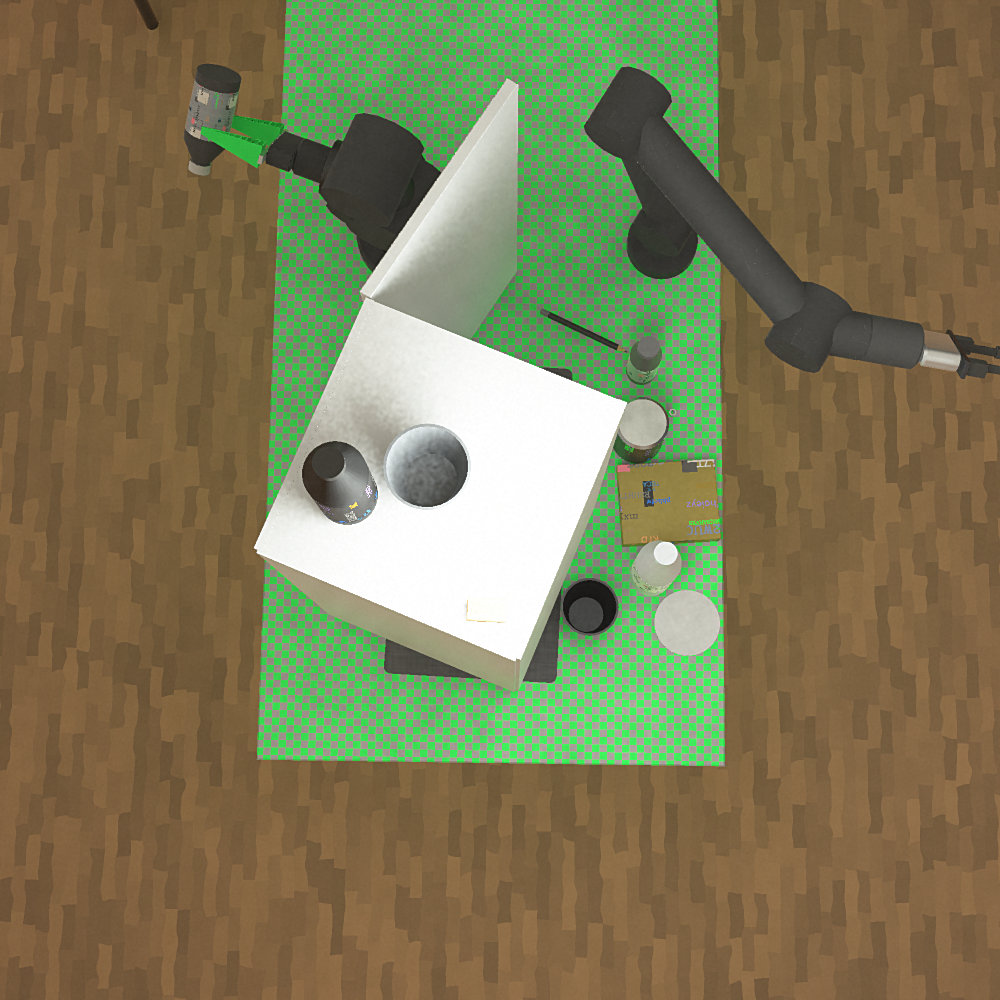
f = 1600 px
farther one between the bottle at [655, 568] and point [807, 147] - Point [807, 147]
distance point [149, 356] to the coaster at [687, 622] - 1.43 m
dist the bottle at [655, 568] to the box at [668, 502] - 0.19 m
